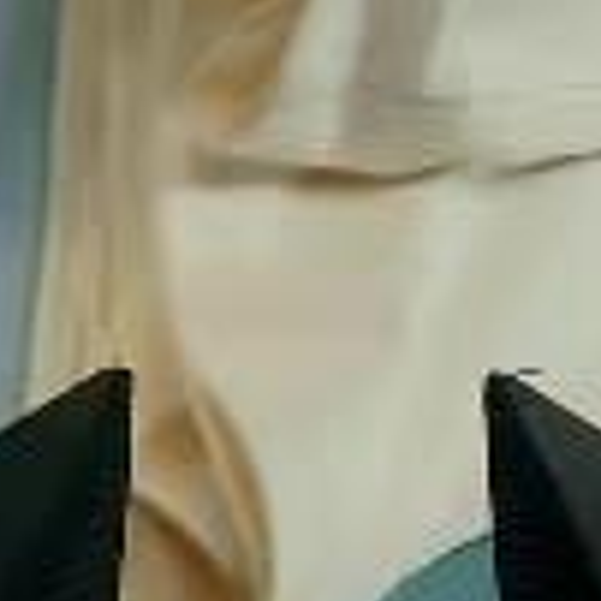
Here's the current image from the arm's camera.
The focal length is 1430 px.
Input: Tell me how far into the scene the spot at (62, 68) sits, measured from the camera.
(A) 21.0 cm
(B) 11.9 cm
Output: A
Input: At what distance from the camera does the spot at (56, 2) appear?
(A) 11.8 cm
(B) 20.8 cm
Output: B
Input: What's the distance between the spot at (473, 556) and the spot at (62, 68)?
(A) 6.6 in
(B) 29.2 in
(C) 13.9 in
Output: A
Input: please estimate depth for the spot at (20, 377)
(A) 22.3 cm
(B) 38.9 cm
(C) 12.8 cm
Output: A
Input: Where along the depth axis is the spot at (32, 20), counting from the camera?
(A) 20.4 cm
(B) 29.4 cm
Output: A
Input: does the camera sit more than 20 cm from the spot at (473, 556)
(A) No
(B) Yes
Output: B
